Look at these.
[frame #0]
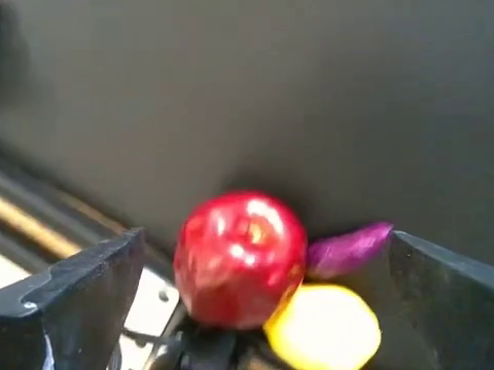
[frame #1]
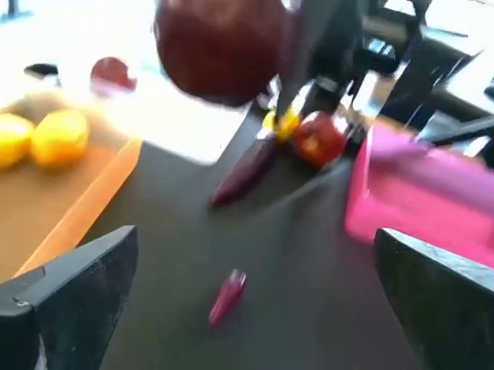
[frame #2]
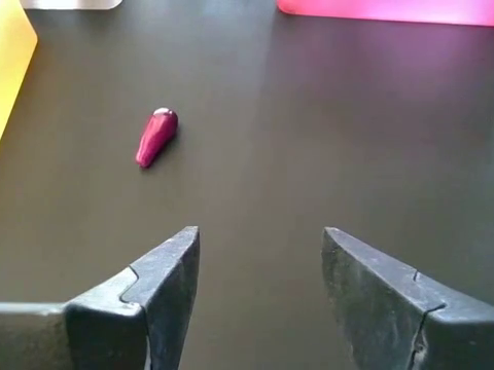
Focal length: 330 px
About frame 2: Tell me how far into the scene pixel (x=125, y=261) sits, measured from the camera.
Seen from the camera, pixel (x=125, y=261) lies at a depth of 26.2 cm.

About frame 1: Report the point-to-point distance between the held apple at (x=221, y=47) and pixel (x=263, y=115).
In the real scene, the held apple at (x=221, y=47) and pixel (x=263, y=115) are separated by 44.5 cm, point to point.

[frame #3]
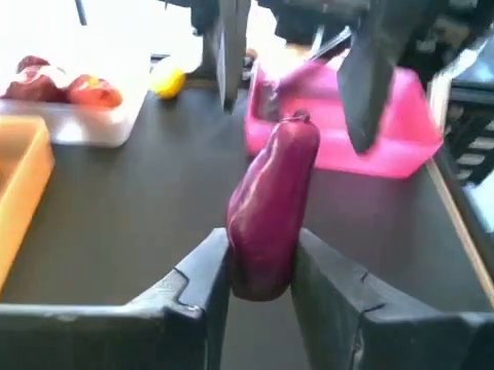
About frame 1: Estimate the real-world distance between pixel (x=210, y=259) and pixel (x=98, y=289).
The distance separating pixel (x=210, y=259) and pixel (x=98, y=289) is roughly 28.1 cm.

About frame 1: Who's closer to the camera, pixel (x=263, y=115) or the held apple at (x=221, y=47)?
Weighing pixel (x=263, y=115) against the held apple at (x=221, y=47) for camera distance, the nearer is the held apple at (x=221, y=47).

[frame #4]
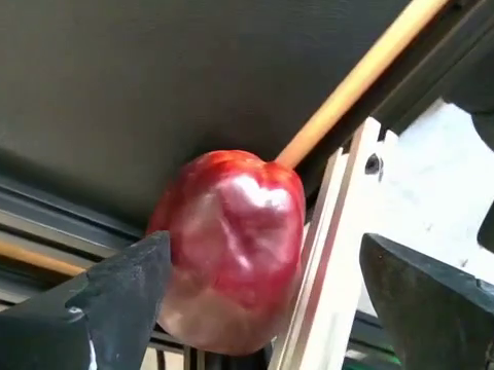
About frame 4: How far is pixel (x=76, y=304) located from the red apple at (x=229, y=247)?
Straight-line distance, pixel (x=76, y=304) to the red apple at (x=229, y=247): 7.3 cm.

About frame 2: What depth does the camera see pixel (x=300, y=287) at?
The camera sees pixel (x=300, y=287) at a depth of 25.1 cm.

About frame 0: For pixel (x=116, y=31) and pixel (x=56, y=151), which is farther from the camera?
Comparing pixel (x=116, y=31) with pixel (x=56, y=151), the object at greater depth is pixel (x=56, y=151).

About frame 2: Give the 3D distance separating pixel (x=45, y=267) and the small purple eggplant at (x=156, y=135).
Straight-line distance, pixel (x=45, y=267) to the small purple eggplant at (x=156, y=135): 14.3 cm.

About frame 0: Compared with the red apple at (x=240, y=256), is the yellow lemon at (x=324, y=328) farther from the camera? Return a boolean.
true

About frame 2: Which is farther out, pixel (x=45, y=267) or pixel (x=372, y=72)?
Of the pair pixel (x=45, y=267) and pixel (x=372, y=72), the one farther out is pixel (x=372, y=72).

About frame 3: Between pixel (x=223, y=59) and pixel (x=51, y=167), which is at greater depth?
Between pixel (x=223, y=59) and pixel (x=51, y=167), the greater distance from the camera belongs to pixel (x=51, y=167).

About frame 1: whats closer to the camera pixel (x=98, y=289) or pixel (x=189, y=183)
When pixel (x=98, y=289) and pixel (x=189, y=183) are compared by distance to the camera, the closer is pixel (x=98, y=289).

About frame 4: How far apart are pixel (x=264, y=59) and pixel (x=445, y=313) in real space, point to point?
Measured point to point, pixel (x=264, y=59) and pixel (x=445, y=313) are 12.4 cm apart.

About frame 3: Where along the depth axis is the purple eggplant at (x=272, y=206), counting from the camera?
The purple eggplant at (x=272, y=206) has a depth from the camera of 9.4 cm.

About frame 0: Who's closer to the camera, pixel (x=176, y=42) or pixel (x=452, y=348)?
In the comparison between pixel (x=176, y=42) and pixel (x=452, y=348), the closer to the camera is pixel (x=452, y=348).

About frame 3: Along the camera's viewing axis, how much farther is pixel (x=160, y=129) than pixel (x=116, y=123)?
The depth offset of pixel (x=160, y=129) relative to pixel (x=116, y=123) is 7.3 cm.

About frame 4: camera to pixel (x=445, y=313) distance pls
The distance from the camera to pixel (x=445, y=313) is 6.8 cm.

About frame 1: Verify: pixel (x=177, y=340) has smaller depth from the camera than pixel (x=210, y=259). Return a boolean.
true

